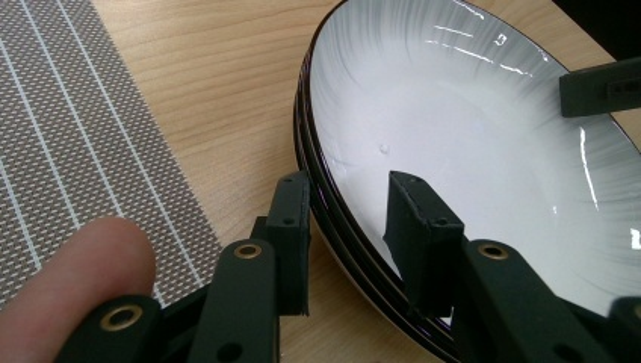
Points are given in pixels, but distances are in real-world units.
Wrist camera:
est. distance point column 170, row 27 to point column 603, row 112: 22.5 centimetres
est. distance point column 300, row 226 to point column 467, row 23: 17.3 centimetres
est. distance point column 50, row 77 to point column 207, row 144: 6.5 centimetres
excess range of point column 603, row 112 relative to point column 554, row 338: 12.0 centimetres
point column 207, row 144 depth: 13.8 centimetres
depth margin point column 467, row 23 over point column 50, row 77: 5.5 centimetres
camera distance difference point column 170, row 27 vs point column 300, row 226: 9.0 centimetres
